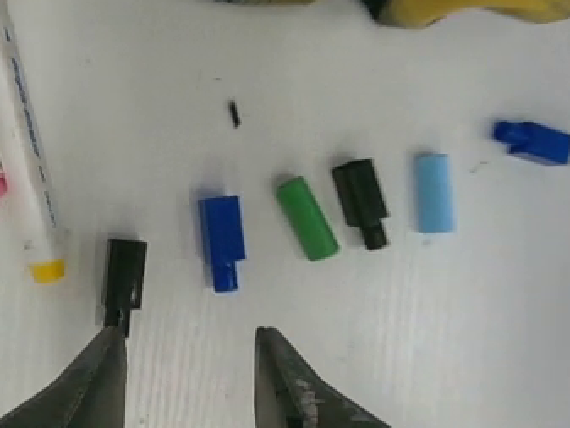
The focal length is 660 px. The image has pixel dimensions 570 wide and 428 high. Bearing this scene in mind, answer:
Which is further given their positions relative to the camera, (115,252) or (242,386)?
(242,386)

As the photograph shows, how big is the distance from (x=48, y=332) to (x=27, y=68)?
0.087 metres

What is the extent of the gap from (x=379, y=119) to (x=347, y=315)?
0.076m

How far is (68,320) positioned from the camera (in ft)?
0.702

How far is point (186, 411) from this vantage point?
23.1 centimetres

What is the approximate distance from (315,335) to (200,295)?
4.9 cm

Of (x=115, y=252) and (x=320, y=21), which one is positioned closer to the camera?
(x=115, y=252)

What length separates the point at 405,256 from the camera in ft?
0.877

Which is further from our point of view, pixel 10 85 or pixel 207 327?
pixel 207 327

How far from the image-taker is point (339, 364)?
255mm

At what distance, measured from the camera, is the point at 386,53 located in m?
0.263

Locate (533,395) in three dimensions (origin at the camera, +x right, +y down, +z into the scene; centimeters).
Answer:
(10.6, 7.8, 29.3)

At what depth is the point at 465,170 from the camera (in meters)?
0.279

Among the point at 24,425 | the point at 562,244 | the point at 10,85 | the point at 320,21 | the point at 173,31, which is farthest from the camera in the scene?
the point at 562,244

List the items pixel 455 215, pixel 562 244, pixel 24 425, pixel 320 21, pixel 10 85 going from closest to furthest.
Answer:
pixel 24 425 < pixel 10 85 < pixel 320 21 < pixel 455 215 < pixel 562 244

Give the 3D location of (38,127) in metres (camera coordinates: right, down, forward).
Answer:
(-0.081, -0.028, 0.210)

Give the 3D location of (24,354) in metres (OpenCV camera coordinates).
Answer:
(-0.086, 0.047, 0.208)

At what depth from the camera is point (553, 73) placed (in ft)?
0.971

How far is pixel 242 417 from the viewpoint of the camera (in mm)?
240

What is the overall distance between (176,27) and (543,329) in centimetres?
19.8

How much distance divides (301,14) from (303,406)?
18.2 cm

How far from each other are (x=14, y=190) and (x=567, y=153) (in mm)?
217

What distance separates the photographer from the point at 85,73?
0.711ft
